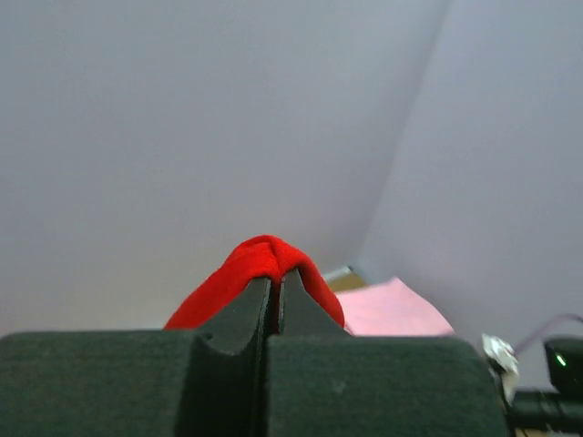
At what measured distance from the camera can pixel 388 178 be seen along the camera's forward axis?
100.8cm

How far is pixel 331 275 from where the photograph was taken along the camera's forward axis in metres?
1.105

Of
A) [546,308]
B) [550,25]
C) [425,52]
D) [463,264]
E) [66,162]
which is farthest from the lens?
[463,264]

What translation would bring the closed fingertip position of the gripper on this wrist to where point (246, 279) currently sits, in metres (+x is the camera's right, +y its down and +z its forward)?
(-0.010, 0.001, -0.026)

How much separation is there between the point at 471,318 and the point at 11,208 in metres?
0.961

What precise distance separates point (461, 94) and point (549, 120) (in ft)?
0.632

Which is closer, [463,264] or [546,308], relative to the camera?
[546,308]

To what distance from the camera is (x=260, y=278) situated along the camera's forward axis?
11.9cm

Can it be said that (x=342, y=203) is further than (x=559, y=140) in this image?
Yes

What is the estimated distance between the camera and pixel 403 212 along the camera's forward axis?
99.2cm

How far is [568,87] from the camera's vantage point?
0.655 m

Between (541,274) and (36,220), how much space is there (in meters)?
0.937

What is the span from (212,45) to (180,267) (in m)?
0.416

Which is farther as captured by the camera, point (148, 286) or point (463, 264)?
point (463, 264)

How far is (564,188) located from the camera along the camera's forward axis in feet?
2.270

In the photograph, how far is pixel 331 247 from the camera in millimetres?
1021

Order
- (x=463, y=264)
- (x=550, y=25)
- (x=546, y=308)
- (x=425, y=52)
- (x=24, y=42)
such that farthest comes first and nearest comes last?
(x=463, y=264) > (x=425, y=52) > (x=546, y=308) > (x=550, y=25) > (x=24, y=42)

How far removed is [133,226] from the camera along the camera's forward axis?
60.8 cm

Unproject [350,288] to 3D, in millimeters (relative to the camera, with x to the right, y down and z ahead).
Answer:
(169, 196, 1072)

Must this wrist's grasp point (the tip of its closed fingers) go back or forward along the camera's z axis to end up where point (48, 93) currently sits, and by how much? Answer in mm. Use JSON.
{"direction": "forward", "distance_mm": 291}

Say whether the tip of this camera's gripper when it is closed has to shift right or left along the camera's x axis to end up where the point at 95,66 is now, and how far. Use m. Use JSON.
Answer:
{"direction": "left", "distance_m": 0.250}

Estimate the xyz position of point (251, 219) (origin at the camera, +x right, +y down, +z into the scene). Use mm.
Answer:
(-91, -7, 772)

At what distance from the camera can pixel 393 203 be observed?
1010 mm

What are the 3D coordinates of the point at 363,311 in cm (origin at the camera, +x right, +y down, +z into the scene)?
(16.2, 20.9, 83.6)

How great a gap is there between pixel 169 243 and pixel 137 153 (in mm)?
193

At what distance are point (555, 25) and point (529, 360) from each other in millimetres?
693

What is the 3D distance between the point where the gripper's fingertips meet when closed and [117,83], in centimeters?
45.5
